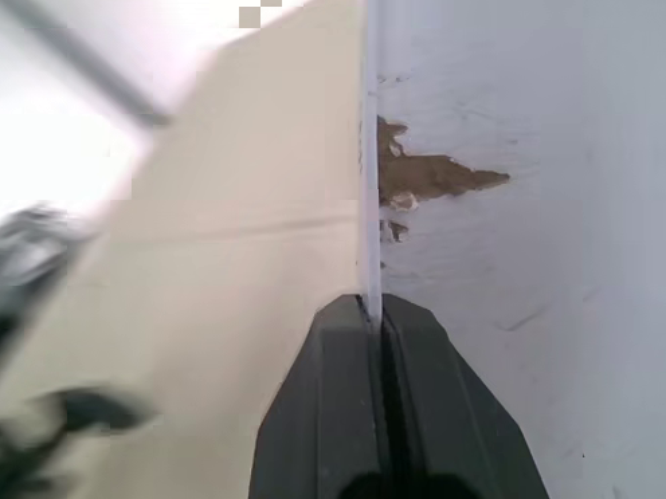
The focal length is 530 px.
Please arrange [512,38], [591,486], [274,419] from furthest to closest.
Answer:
[512,38], [591,486], [274,419]

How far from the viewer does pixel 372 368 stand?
7.3 cm

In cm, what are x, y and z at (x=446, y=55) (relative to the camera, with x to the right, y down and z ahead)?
(2.7, -4.7, 12.9)

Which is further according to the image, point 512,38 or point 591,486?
point 512,38

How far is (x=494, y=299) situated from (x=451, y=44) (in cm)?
6.3

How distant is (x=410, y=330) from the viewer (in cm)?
7.7

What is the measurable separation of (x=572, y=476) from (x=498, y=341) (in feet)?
0.093

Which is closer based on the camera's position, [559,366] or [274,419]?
[274,419]

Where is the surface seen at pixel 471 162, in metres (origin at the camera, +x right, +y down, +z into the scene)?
(0.031, -0.019, 0.121)

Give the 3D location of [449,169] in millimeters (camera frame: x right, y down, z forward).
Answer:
(26, -18, 119)

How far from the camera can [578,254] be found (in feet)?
0.387

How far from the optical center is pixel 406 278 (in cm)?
10.8

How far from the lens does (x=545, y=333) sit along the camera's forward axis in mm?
111

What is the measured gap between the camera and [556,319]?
0.367 ft

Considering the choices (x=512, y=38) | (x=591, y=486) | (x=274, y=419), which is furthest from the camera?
(x=512, y=38)

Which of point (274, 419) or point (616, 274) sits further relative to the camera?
point (616, 274)

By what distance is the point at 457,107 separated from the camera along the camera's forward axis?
0.410 feet

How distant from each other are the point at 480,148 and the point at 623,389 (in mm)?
59

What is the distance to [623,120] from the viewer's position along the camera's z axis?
131mm

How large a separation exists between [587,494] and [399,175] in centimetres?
7.3

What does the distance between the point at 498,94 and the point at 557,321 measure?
5.5cm

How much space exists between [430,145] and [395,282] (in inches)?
1.35

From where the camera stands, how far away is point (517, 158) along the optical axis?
124 millimetres
